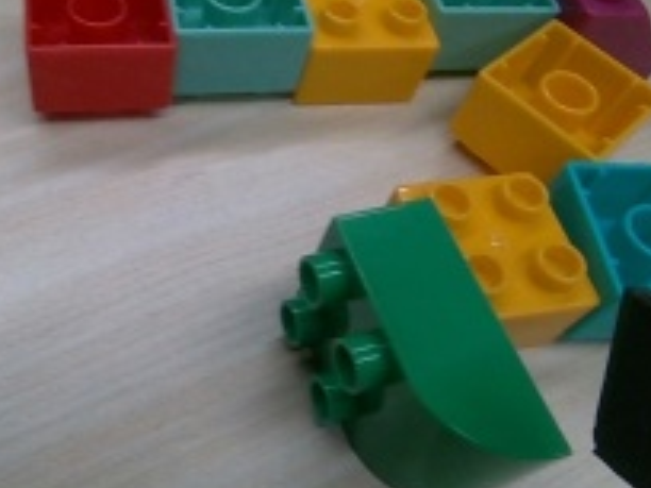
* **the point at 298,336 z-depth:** 130 mm
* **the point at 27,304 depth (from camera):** 131 mm
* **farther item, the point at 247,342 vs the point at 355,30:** the point at 355,30
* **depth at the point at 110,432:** 122 mm
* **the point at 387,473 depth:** 127 mm
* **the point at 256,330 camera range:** 141 mm
